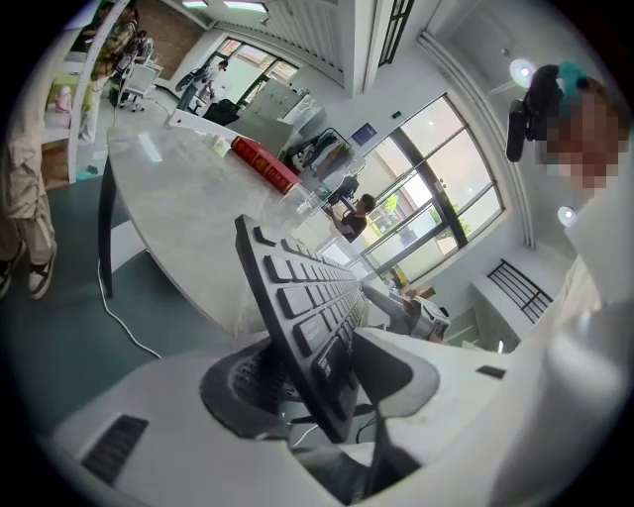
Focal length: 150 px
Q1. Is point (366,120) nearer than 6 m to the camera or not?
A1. Yep

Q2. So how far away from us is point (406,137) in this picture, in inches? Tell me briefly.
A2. The camera sees point (406,137) at a depth of 96.8 in.

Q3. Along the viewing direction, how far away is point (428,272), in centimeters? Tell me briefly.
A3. The z-distance from the camera to point (428,272) is 364.1 cm.

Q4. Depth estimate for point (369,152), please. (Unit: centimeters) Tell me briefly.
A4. The range from the camera to point (369,152) is 268.7 cm.

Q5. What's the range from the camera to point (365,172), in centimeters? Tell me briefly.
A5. The range from the camera to point (365,172) is 295.6 cm.

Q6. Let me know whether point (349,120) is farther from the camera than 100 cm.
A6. Yep

